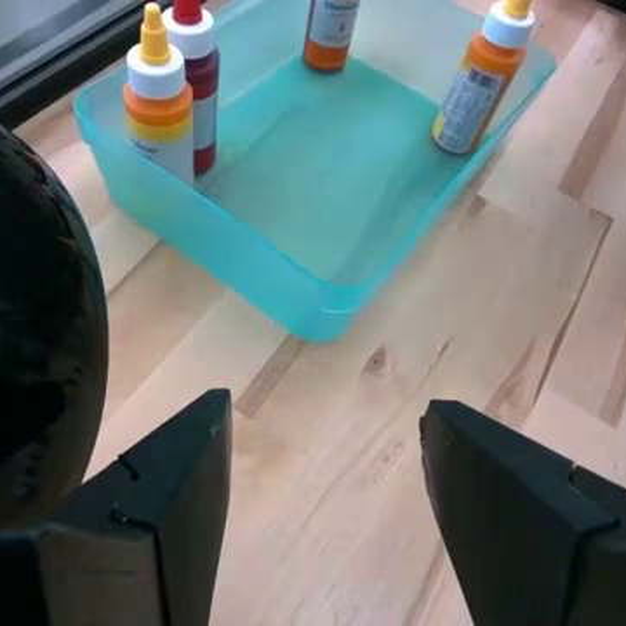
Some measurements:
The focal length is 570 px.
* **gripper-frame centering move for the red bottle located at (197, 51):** 0.054 m left; 0.086 m up
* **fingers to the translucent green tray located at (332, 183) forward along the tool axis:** 0.282 m
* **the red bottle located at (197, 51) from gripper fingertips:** 0.243 m
